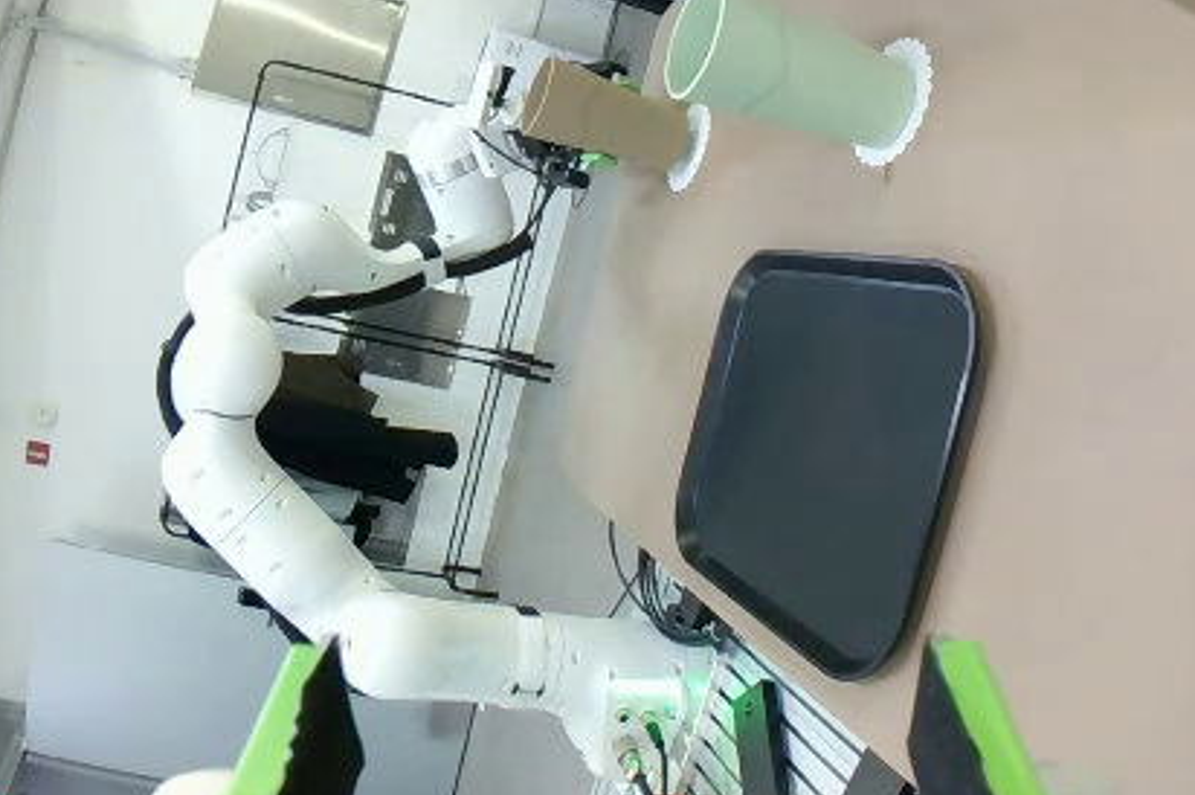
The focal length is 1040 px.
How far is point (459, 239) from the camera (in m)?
1.262
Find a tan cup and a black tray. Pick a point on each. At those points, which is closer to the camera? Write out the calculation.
Tan cup: at (575, 108), depth ≈ 102.2 cm
Black tray: at (813, 497), depth ≈ 70.3 cm
Comparison: 70.3 < 102.2
Closer to the camera: black tray
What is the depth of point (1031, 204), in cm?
54.8
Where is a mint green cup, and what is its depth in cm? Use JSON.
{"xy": [761, 62], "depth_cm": 64.6}
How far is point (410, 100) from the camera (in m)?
4.475
